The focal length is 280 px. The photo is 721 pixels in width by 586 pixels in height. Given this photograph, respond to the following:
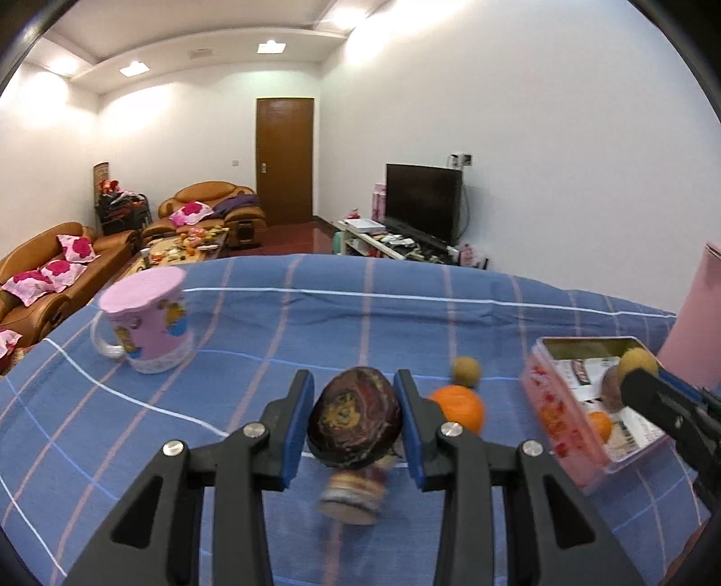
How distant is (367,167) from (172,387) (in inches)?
108.78

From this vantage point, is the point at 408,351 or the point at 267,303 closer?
the point at 408,351

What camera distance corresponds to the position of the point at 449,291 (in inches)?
11.48

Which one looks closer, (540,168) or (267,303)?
(267,303)

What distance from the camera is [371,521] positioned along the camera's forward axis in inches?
4.56

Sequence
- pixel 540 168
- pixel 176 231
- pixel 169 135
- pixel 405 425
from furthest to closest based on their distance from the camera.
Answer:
1. pixel 169 135
2. pixel 176 231
3. pixel 540 168
4. pixel 405 425

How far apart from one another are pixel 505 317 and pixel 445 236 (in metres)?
1.362

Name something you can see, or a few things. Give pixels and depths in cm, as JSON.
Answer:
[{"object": "box", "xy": [554, 419], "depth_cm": 16.7}, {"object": "small tan fruit", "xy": [467, 371], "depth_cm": 22.6}, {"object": "dark television", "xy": [424, 203], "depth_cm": 162.1}, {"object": "pink mug", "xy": [149, 325], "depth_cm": 20.2}, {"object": "wooden door", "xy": [284, 160], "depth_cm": 371.2}, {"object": "blue checked cloth", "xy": [271, 325], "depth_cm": 29.3}]

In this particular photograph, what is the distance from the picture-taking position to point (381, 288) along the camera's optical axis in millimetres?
299

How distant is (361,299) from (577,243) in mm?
1158

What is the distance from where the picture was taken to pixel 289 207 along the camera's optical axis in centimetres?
410.2

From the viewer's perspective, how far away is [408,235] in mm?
1806

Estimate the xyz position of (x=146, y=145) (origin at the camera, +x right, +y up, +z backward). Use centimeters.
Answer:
(-299.4, 235.7, -263.1)

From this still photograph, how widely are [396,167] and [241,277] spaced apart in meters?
1.819

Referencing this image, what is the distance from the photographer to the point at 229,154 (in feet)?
10.819

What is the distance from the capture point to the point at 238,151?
333.9 centimetres

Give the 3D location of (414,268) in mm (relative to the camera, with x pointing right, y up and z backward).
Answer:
(72, 45, -311)

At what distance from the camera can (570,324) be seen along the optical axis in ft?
0.860
